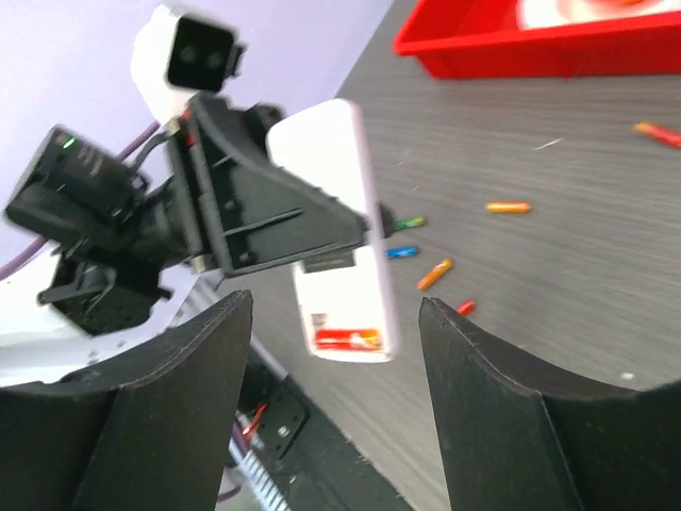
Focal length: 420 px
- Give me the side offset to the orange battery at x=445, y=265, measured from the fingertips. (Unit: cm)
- Roughly 11.0 cm to the right for the orange battery at x=445, y=265.
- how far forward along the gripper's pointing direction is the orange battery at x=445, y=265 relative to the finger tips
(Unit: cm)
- 19.1 cm ahead.
